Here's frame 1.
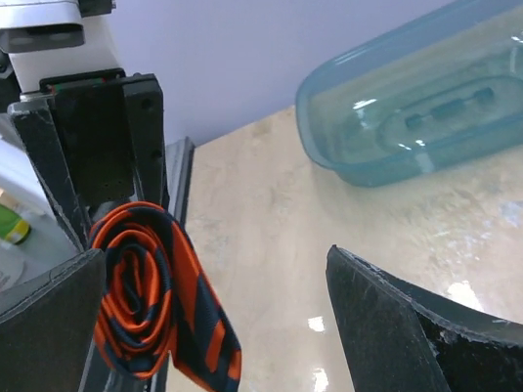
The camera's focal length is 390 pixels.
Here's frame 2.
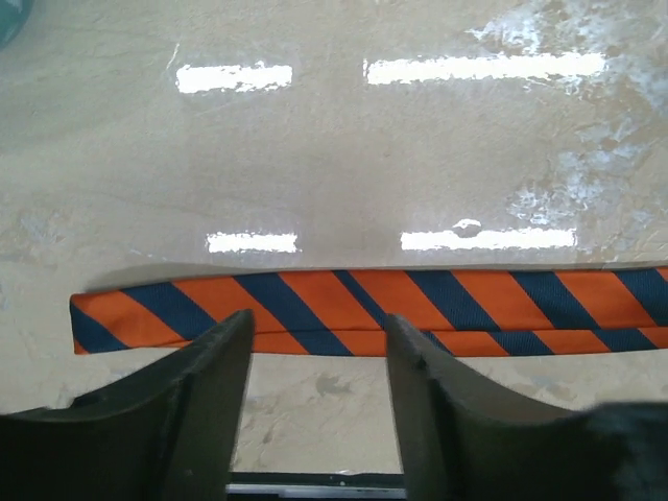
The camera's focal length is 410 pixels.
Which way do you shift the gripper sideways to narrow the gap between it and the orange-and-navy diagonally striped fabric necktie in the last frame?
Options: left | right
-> right
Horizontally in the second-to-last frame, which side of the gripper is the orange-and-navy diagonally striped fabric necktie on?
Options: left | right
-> left
